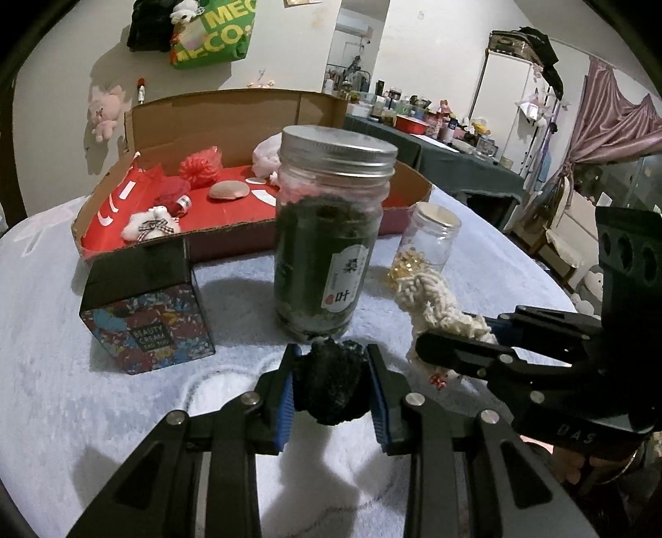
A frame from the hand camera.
the point at (301,197) range from camera:
10.6 centimetres.
depth of the point at (359,162):
9.2 centimetres.
the point at (504,361)-to-point at (442,133) depth gap:
107.1 centimetres.
the point at (271,173) depth from viewpoint:
33.5 centimetres.
the point at (248,89) observed depth:
29.0 centimetres.
depth at the point at (543,224):
163.4 centimetres.
